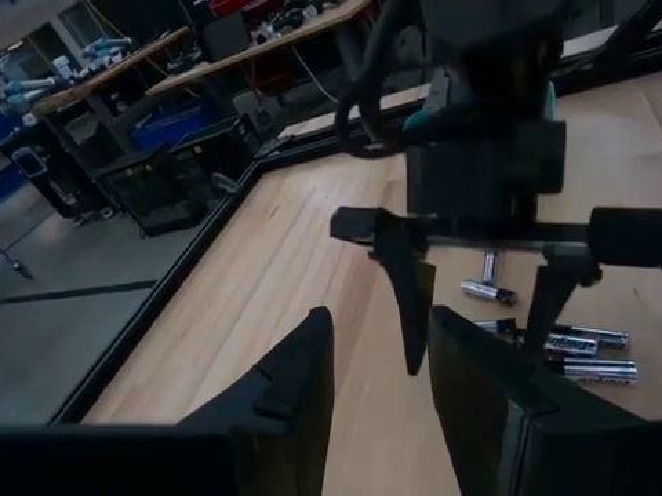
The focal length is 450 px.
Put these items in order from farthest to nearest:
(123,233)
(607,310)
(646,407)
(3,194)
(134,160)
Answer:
(3,194), (123,233), (134,160), (607,310), (646,407)

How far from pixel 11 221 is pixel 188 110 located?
265.8cm

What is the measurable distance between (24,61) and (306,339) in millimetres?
5584

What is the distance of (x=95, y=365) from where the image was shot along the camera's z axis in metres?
0.467

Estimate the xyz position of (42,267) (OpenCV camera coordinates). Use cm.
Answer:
(-229.8, 15.9, 352.4)

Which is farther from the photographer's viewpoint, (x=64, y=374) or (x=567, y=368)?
(x=64, y=374)

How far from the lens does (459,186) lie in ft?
0.655

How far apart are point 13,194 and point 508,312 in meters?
5.613

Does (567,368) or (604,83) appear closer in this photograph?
(567,368)

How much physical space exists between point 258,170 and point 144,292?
2008mm

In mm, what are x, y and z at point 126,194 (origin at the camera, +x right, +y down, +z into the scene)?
(-1380, -358, 3002)

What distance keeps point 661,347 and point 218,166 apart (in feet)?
8.221

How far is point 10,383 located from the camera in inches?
90.67

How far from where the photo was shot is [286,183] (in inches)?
26.66

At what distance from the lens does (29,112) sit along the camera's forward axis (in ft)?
11.158

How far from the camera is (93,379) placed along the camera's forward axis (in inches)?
17.91

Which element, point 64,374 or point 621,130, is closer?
point 621,130

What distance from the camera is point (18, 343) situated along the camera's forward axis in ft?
8.669

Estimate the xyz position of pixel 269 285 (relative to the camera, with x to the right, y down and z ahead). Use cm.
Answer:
(-6.6, 4.1, 47.9)

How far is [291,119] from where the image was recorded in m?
3.556

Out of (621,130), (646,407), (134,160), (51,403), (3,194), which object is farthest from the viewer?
(3,194)

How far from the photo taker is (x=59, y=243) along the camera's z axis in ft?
12.656

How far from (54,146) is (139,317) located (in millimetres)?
3774
